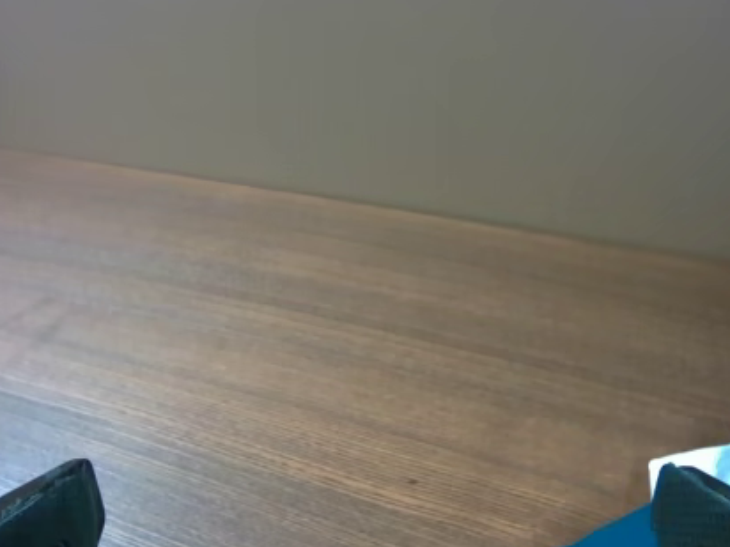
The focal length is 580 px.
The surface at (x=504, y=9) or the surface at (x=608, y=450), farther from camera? the surface at (x=504, y=9)
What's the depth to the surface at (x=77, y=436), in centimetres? 34.3 cm
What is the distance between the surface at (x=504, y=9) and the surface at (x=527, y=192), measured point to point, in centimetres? 17.5 cm
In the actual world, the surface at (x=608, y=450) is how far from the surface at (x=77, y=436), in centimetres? 31.6 cm
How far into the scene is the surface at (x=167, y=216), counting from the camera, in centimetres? 61.9 cm
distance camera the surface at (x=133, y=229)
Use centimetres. 59.2 cm
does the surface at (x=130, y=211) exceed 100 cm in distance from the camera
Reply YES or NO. NO
